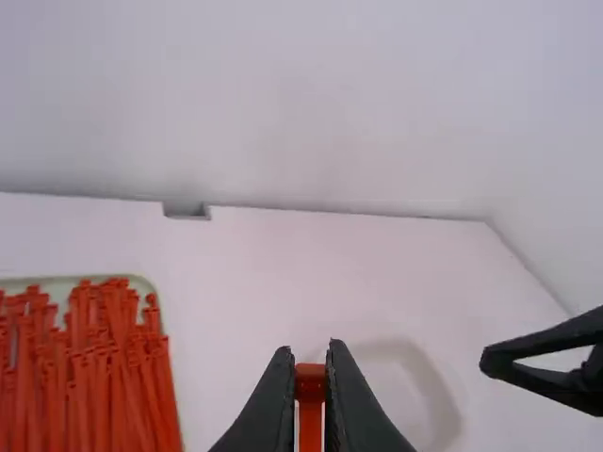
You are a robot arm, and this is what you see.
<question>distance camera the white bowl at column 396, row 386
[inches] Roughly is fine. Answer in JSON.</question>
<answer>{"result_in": 18}</answer>
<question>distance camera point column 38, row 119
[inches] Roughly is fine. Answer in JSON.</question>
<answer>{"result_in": 15}</answer>
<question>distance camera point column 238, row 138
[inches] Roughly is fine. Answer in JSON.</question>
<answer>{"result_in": 20}</answer>
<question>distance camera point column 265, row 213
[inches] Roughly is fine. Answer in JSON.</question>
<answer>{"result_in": 23}</answer>
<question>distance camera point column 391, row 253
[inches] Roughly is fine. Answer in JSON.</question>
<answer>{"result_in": 27}</answer>
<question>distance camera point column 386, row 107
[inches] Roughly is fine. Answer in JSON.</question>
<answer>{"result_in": 22}</answer>
